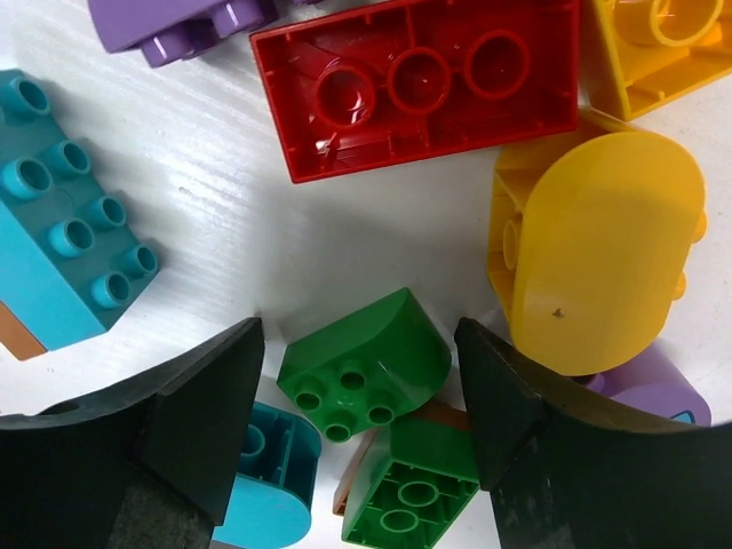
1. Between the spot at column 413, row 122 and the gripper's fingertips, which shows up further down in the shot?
The gripper's fingertips.
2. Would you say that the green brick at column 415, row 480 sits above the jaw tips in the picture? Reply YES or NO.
NO.
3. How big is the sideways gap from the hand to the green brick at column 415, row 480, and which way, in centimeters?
1.9 centimeters to the right.
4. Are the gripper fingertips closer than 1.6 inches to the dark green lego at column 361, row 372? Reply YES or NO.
YES.
